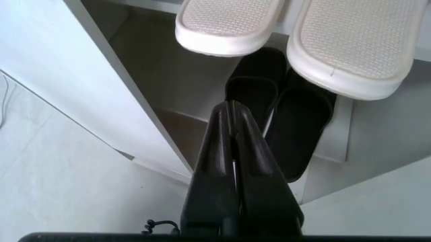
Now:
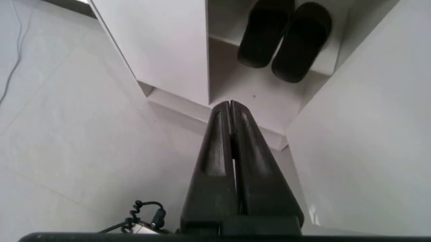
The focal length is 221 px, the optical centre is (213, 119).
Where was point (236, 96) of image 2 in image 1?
hidden
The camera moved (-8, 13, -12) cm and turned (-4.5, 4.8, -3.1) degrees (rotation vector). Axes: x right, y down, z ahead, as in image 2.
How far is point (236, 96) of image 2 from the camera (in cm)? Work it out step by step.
Same point in image 1: hidden, so can't triangulate
Depth ~ 69.7 cm
